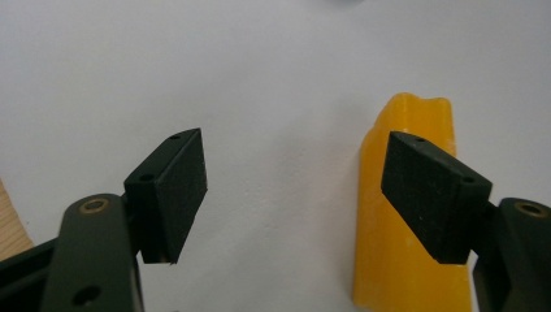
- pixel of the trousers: trousers not found
- camera-nearest of the block and pixel x=364, y=226: the block
- pixel x=286, y=300 depth: 16.6cm
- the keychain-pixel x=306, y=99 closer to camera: not visible
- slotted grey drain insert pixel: not visible
